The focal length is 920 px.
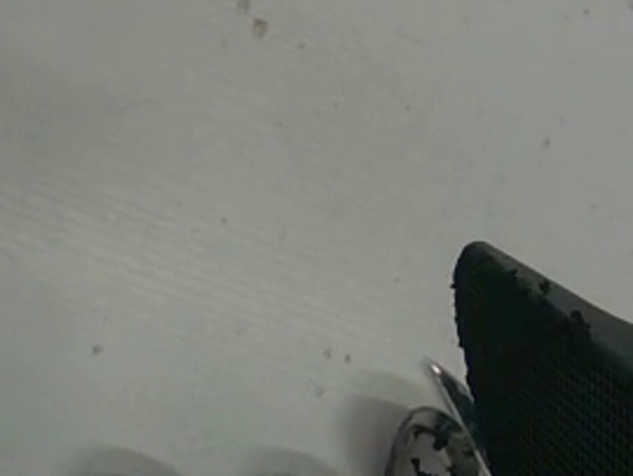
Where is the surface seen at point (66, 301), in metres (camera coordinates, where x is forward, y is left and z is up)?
(0.307, 0.085, -0.021)

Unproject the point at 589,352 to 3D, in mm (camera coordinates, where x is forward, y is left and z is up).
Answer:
(100, -28, -12)

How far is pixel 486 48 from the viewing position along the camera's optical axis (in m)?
0.382

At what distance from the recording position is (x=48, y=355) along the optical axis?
0.304 metres

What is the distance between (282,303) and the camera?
34.0cm

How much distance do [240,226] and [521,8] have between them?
0.158 metres

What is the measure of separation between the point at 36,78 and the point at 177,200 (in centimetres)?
6.5

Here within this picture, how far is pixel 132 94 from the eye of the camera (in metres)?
0.319

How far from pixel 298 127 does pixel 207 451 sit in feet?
0.401

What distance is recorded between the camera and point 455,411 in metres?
0.367

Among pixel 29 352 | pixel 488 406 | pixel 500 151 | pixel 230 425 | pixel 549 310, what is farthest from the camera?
pixel 500 151

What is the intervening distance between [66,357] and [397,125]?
0.154 m

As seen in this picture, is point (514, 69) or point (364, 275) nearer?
point (364, 275)

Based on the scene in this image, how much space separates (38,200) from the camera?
0.304 meters

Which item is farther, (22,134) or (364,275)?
(364,275)

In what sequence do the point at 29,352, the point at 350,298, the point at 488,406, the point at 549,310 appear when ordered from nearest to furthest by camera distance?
the point at 549,310, the point at 488,406, the point at 29,352, the point at 350,298

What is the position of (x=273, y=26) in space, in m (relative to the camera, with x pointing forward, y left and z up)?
(0.343, 0.017, 0.080)

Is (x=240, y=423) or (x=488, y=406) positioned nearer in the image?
(x=488, y=406)

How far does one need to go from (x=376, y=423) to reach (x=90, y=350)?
0.368ft

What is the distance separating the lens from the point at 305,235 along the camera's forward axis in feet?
1.132

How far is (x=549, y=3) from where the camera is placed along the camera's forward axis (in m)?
0.396

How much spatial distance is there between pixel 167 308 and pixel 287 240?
5.2cm

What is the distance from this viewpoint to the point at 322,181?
349 millimetres
